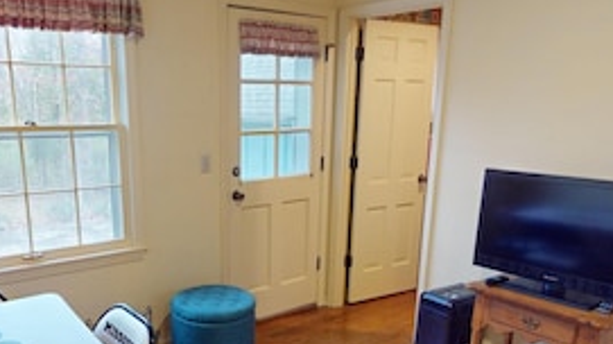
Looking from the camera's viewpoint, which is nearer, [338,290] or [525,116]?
[525,116]

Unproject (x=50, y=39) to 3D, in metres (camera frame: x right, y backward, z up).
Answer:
(-1.27, -2.69, 0.64)

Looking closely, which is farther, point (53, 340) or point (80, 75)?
point (80, 75)

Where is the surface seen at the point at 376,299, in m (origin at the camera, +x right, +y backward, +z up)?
(0.51, -4.36, -1.01)

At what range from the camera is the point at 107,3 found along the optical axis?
9.06 feet

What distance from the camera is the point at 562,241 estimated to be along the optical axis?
103 inches

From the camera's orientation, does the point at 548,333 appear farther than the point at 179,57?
No

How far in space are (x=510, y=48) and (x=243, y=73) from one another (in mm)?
1470

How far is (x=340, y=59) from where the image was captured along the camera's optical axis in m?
3.91

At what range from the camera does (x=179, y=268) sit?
328 centimetres

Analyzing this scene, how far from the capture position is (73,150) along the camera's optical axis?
2796mm

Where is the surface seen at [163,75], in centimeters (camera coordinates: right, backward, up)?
(-81, -309, 52)

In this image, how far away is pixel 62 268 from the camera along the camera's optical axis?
2.76 m

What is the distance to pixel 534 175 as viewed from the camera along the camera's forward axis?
2729mm

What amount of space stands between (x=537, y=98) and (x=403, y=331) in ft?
5.55

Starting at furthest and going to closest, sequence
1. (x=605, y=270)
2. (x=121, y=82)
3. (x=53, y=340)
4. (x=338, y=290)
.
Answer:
1. (x=338, y=290)
2. (x=121, y=82)
3. (x=605, y=270)
4. (x=53, y=340)

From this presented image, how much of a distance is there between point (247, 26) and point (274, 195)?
1077mm

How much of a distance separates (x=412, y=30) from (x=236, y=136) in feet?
5.28

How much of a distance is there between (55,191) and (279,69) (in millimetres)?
1632

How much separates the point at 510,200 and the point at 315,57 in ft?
5.37

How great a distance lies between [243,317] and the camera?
9.60 feet

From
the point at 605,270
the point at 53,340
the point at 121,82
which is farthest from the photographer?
the point at 121,82

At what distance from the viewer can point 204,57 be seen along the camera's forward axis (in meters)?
3.26
